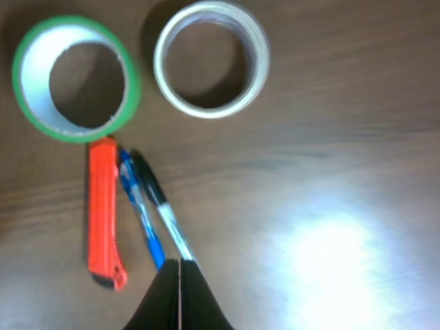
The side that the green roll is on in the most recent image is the left.
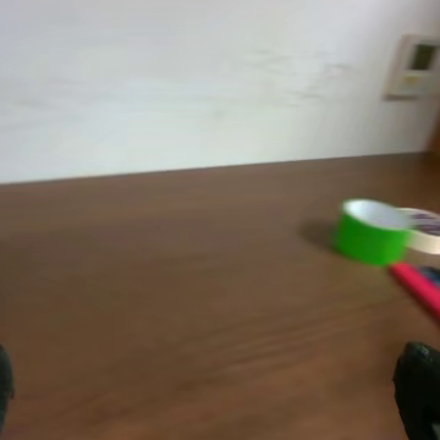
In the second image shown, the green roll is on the right.
